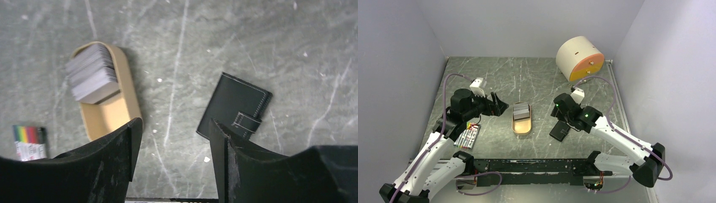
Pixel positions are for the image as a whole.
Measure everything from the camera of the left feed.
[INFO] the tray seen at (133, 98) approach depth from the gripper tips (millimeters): 130
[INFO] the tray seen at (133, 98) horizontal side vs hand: left
